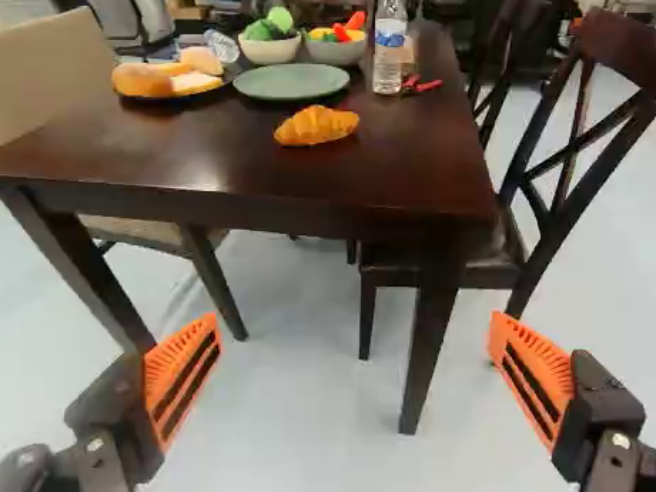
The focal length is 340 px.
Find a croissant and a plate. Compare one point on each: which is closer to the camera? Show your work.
Croissant: at (315, 126), depth ≈ 52.2 cm
Plate: at (291, 82), depth ≈ 77.1 cm
Comparison: 52.2 < 77.1
Closer: croissant
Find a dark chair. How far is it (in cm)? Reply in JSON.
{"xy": [636, 50], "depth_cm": 52.3}
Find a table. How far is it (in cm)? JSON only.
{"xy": [156, 153], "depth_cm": 51.4}
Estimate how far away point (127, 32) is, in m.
2.623
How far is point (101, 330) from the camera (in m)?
1.104
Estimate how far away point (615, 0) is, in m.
3.305
